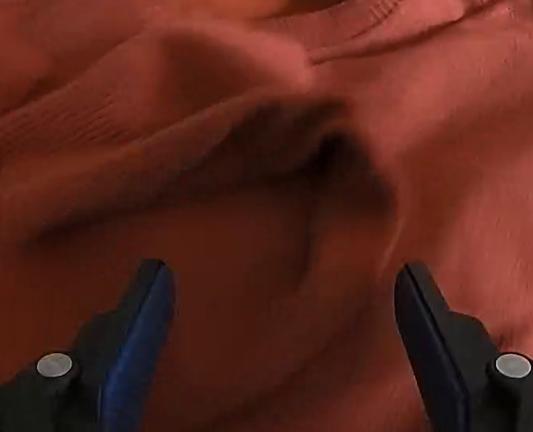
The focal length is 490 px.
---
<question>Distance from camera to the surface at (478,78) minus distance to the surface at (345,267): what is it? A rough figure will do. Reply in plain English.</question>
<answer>6 centimetres, approximately.</answer>
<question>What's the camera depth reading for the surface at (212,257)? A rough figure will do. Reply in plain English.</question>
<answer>The camera is 17 centimetres from the surface at (212,257).</answer>
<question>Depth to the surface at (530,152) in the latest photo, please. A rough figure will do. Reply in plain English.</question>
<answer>The surface at (530,152) in the latest photo sits about 19 centimetres away.</answer>
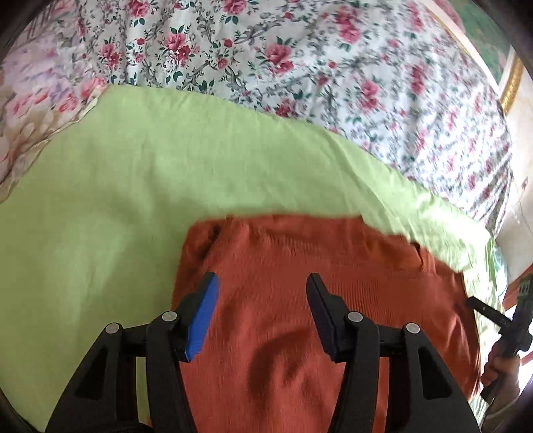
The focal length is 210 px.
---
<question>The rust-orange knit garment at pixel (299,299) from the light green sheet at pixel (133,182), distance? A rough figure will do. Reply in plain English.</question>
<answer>19 centimetres</answer>
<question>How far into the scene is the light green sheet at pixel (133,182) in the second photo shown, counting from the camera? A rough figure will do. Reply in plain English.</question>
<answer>Roughly 17 centimetres from the viewpoint.</answer>
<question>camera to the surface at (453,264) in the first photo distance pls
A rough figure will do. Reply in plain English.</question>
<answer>About 16 centimetres.</answer>
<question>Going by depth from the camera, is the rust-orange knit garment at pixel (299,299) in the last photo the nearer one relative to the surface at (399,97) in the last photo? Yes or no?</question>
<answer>yes</answer>
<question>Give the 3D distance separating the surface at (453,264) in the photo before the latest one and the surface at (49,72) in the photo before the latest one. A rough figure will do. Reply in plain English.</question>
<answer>Looks like 19 centimetres.</answer>
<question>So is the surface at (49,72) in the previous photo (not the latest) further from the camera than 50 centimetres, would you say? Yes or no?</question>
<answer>no</answer>
